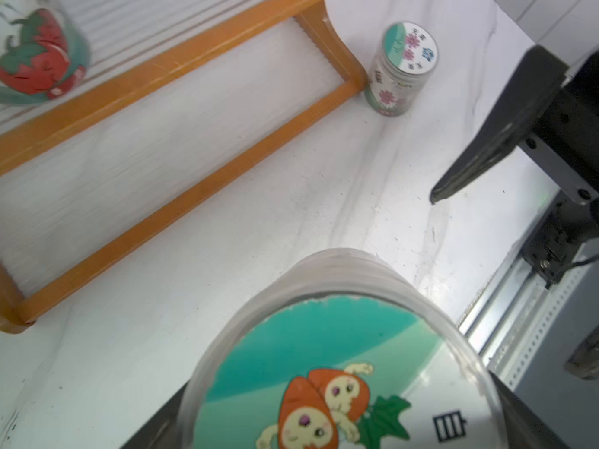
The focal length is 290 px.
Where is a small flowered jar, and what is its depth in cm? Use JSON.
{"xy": [401, 75], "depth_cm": 36.5}
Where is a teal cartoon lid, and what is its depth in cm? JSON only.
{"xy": [325, 384], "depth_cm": 6.6}
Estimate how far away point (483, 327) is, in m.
0.407
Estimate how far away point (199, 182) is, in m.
0.369
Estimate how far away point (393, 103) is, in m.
0.415
